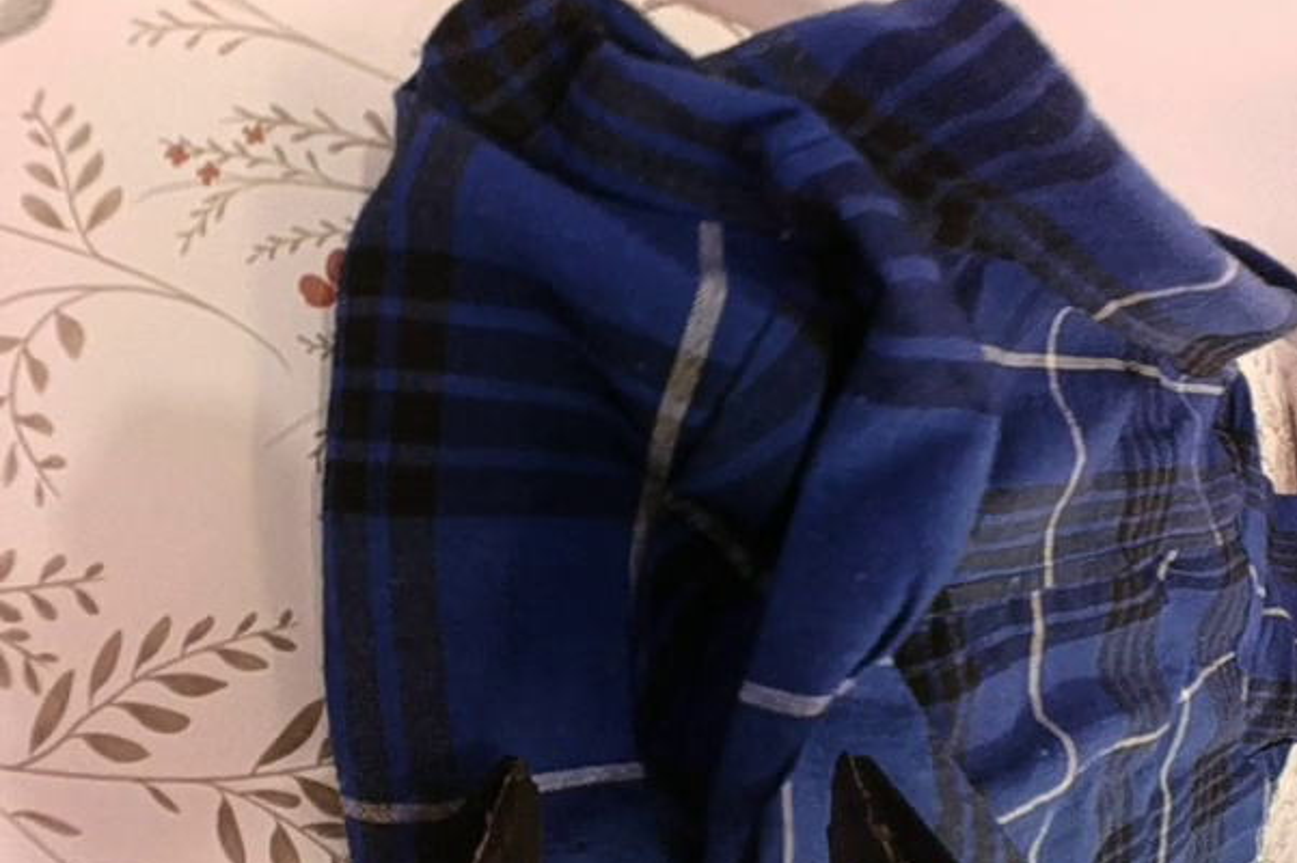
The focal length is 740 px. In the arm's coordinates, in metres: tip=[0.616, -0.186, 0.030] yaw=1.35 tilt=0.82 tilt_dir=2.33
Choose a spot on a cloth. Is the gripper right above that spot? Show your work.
Cloth: at (788, 426)
Spot straight below the gripper: (632, 763)
Gap right in the picture ~ 0.010 m
Gap up in the picture ~ 0.050 m
Picture right, in the arm's axes = (cos(yaw), sin(yaw)) = (cos(1.35), sin(1.35)) = (0.219, 0.976)
Picture up, in the arm's axes = (-sin(yaw), cos(yaw)) = (-0.976, 0.219)
Move = gap right * picture right + gap up * picture up = 0.010 * (0.219, 0.976) + 0.050 * (-0.976, 0.219) = (-0.047, 0.021) m
Goal = tip + move = (0.616, -0.186) + (-0.047, 0.021) = (0.569, -0.165) m
Distance to move = sqrt((-0.047)**2 + 0.021**2) = 0.051 m
Lined up (within 0.02 m)? 0.051 >= 0.02, so no
